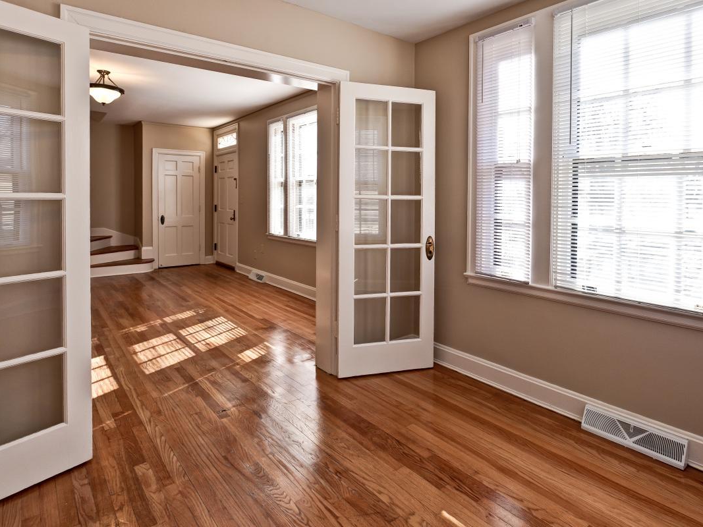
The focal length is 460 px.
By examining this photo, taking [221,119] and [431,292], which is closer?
[431,292]

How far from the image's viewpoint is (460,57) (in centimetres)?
346

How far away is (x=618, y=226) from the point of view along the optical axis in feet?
8.41

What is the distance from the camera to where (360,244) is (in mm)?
3468

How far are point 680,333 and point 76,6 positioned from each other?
3.49 metres

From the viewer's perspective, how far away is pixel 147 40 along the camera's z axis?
2.53m

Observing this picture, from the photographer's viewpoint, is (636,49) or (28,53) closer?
(28,53)

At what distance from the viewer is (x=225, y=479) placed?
7.14 feet

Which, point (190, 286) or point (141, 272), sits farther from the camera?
point (141, 272)

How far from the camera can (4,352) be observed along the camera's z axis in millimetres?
2037

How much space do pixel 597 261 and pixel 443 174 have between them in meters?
1.41

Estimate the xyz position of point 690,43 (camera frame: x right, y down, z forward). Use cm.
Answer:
(168, -109, 224)

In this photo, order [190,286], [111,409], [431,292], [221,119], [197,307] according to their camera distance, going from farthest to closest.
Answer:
[221,119] > [190,286] > [197,307] > [431,292] > [111,409]

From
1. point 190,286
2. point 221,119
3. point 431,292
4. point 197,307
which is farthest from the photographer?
point 221,119

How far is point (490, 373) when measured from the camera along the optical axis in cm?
336

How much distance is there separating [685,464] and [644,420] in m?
0.27

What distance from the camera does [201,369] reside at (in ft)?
11.9

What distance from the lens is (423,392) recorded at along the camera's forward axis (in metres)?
3.20

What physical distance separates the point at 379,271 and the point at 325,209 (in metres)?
0.63

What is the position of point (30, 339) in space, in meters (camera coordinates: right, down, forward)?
(-1.45, 0.34, 2.12)

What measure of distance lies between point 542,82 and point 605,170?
0.72 m

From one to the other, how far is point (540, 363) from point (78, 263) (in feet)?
9.06

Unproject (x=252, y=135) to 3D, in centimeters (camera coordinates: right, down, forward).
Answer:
(-164, -213, 769)
